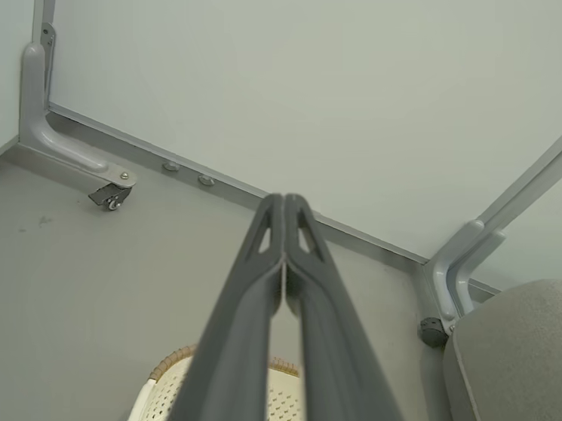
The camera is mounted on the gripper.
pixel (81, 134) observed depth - 0.756 m
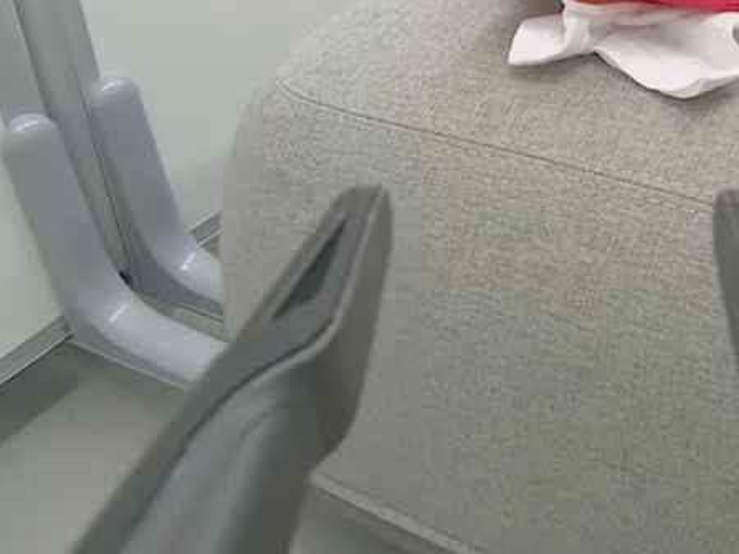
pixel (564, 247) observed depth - 0.293 m
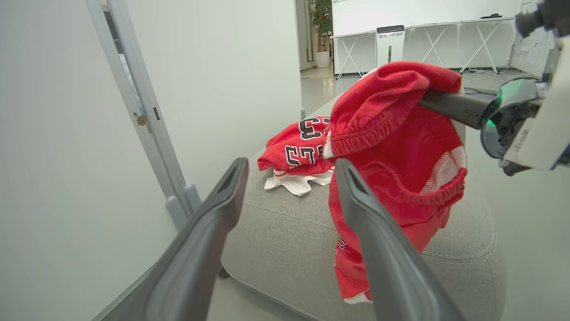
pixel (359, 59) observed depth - 3.401 m
